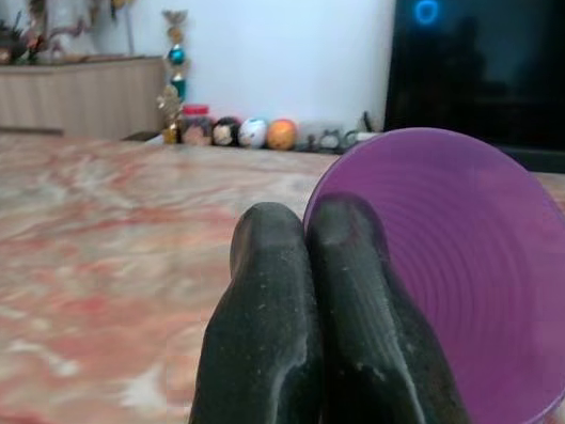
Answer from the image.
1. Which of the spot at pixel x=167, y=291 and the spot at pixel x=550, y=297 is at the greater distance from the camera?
the spot at pixel x=167, y=291
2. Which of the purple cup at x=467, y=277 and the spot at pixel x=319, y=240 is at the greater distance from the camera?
the purple cup at x=467, y=277
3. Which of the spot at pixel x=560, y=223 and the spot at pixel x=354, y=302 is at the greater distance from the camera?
the spot at pixel x=560, y=223
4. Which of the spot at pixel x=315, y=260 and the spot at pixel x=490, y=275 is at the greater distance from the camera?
the spot at pixel x=490, y=275
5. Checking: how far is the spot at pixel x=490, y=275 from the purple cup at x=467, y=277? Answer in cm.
0.7 centimeters
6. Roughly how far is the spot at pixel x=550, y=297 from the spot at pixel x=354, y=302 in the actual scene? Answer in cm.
7.2 centimeters
